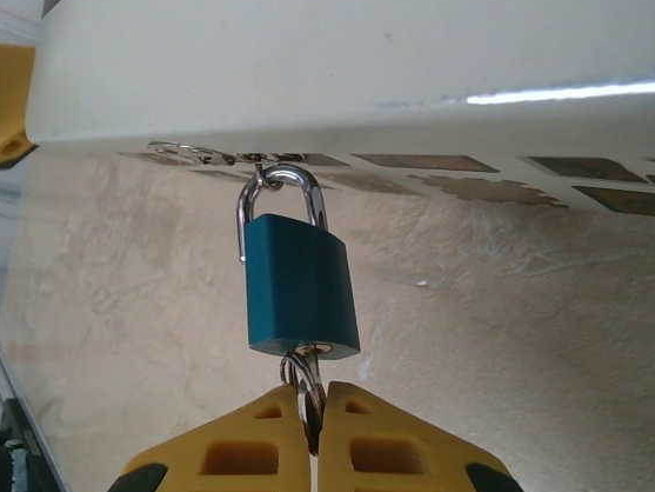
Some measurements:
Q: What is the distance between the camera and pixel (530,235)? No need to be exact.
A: 12cm
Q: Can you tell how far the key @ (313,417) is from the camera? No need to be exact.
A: 8cm
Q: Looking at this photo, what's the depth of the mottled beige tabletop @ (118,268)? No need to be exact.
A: 31cm
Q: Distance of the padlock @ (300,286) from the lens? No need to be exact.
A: 8cm
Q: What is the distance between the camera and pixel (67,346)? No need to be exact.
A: 36cm
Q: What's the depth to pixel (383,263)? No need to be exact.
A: 15cm
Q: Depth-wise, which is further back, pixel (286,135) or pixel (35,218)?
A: Pixel (35,218)
